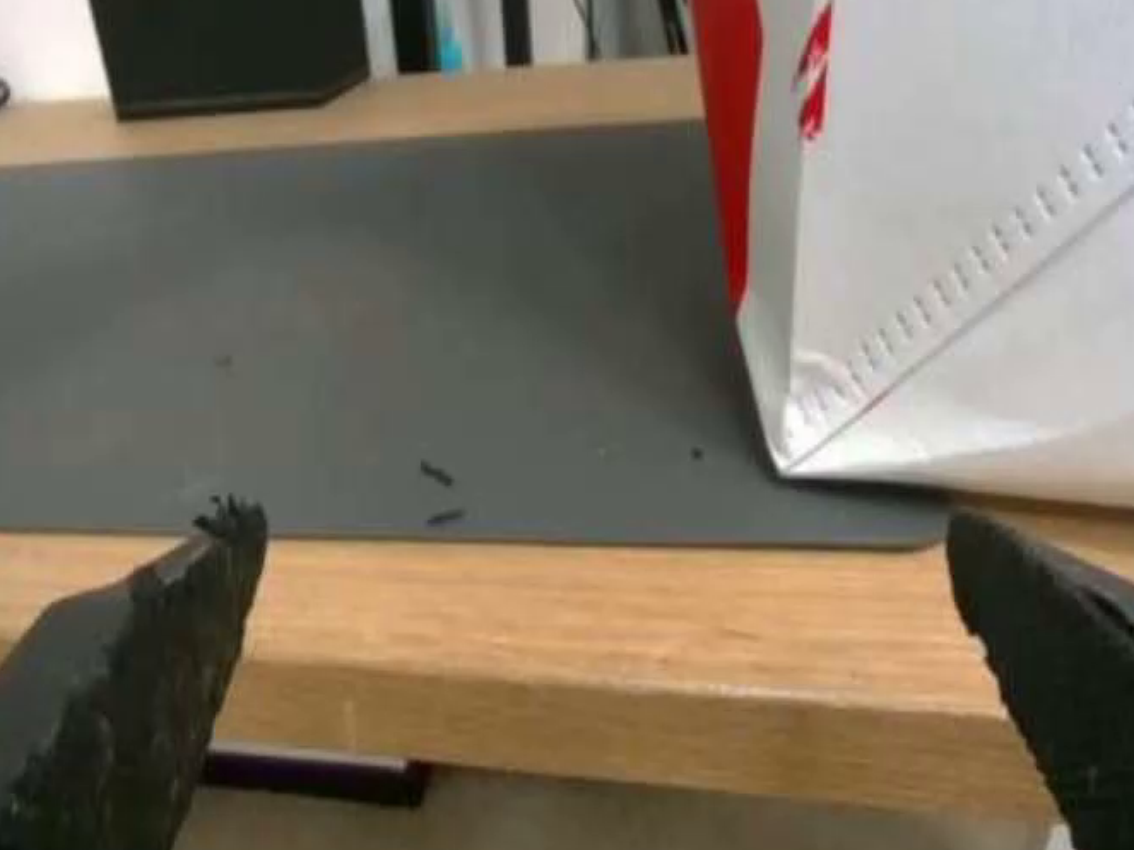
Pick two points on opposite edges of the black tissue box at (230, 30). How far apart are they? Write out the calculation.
Real span: about 22.9 cm
Edges: (99, 47), (361, 15)
Span in the image = sqrt((361 - 99)^2 + (47 - 15)^2) = 264 px
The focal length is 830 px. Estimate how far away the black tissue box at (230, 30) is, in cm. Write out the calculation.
Depth = focal length * real span / span in the image = 830 * 22.9 / 264 = 72.0 cm
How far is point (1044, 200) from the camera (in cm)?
19.6
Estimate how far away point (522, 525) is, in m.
0.253
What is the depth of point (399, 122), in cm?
63.2
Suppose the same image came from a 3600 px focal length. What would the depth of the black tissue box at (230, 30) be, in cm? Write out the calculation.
Depth = focal length * real span / span in the image = 3600 * 22.9 / 264 = 312.3 cm
